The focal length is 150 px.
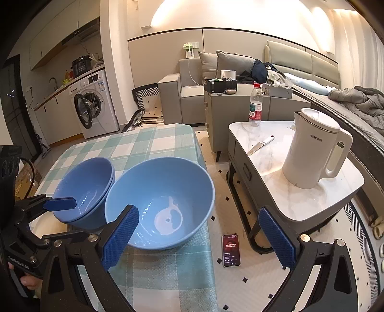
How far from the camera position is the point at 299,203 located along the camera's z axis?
34.9 cm

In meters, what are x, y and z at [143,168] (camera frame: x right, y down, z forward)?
(-0.104, 0.003, 0.259)

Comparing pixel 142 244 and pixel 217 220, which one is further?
pixel 217 220

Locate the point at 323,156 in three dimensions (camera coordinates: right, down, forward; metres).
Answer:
(0.350, -0.028, 0.302)

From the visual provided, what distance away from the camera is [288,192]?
1.262 ft

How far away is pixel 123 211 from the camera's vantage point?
94 millimetres

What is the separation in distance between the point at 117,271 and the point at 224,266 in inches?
19.91

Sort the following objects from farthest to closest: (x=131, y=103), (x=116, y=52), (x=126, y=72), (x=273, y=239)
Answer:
(x=131, y=103) → (x=126, y=72) → (x=116, y=52) → (x=273, y=239)

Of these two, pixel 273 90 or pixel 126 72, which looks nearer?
pixel 273 90

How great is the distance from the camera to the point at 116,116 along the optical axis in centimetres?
155.2

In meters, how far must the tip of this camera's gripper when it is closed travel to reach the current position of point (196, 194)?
0.12

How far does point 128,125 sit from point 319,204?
1.90 metres

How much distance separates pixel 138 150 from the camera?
45.6cm

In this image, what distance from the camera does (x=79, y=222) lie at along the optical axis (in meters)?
0.17

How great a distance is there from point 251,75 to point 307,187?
1401mm

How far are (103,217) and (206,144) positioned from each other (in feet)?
3.62

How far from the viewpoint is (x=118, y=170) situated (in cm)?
38.2

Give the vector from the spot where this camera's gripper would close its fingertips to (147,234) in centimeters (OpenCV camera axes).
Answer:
(-8.5, 7.7, 8.6)

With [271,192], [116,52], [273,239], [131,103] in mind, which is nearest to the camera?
[273,239]

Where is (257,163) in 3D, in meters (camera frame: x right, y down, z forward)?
(0.211, -0.011, 0.501)

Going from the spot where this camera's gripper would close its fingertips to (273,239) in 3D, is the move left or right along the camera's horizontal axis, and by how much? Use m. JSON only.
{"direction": "right", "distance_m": 0.047}

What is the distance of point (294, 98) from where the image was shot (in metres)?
0.75

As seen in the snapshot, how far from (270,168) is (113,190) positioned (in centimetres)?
47.3

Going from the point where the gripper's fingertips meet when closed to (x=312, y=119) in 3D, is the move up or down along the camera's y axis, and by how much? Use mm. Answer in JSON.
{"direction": "up", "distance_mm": 156}

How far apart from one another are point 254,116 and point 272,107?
0.687 feet

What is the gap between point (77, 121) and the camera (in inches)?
59.42
